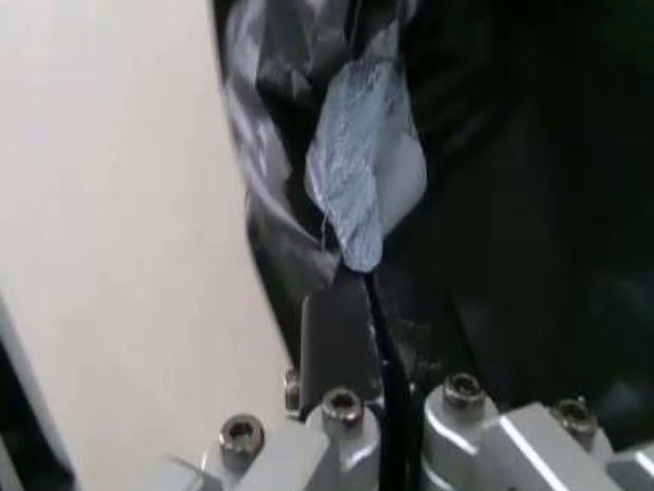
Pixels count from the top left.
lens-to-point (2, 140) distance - 0.524 m
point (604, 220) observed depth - 0.212 m
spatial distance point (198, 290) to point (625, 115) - 0.338 m
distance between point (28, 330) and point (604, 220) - 0.638 m
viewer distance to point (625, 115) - 0.201 m
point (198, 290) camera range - 0.438 m
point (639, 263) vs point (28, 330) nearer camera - point (639, 263)
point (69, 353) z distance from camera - 0.575 m
